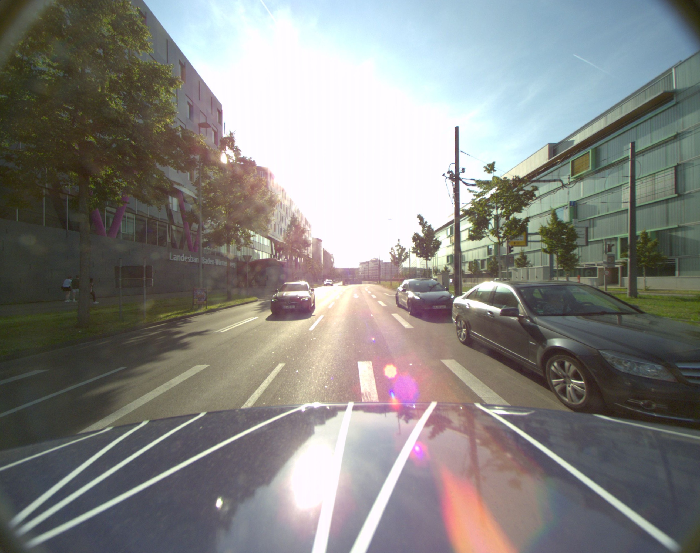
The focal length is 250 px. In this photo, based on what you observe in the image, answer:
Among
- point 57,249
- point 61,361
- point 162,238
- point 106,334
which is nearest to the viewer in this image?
point 61,361

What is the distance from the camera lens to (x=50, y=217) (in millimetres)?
17575

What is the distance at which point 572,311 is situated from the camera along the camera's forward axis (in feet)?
14.2

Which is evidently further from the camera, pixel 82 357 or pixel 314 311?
pixel 314 311

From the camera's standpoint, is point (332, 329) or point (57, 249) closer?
point (332, 329)

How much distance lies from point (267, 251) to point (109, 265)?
3929 centimetres

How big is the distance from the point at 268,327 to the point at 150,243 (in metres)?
25.5

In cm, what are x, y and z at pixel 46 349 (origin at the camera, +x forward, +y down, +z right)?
(628, 179, -780)

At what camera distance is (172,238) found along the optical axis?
97.4 ft

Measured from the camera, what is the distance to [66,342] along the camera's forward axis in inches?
268

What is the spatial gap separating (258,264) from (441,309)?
43259mm

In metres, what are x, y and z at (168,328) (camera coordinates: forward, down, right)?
(9.33, 1.85, -6.94)

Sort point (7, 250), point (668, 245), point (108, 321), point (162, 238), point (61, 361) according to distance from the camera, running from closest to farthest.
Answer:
point (61, 361), point (108, 321), point (7, 250), point (162, 238), point (668, 245)

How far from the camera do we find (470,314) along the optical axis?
5.16 metres

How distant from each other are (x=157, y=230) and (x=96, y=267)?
894 cm

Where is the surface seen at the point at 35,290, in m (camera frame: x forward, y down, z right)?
(15.32, 0.72, -19.67)

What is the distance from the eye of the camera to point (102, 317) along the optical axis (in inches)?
441

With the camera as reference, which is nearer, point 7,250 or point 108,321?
point 108,321

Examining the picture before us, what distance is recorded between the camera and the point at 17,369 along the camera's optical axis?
5.18 meters

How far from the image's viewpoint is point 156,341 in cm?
722

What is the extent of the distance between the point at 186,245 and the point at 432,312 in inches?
1298

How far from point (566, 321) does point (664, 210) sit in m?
44.2

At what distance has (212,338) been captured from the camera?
746 centimetres
